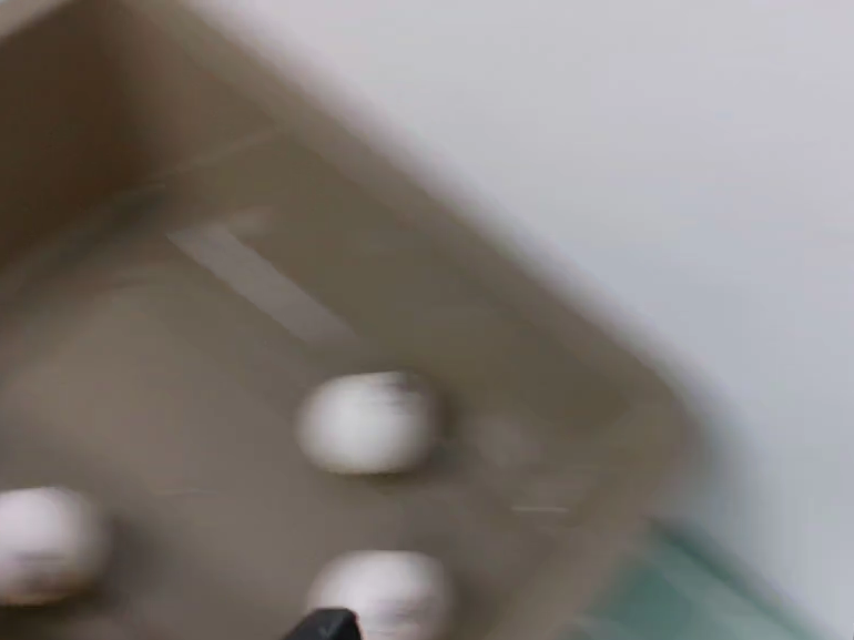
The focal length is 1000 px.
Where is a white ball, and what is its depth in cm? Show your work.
Pixel: (26, 550)
Edge pixels: (26, 489), (26, 605)
Size in pixels = 605 − 489 = 116 px
Physical size ≈ 3.9 cm
Depth = focal length × physical size / size in pixels = 1000 × 3.9 / 116 = 33.6 cm
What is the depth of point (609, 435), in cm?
37.6
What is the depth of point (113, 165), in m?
0.407
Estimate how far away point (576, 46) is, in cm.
27.9
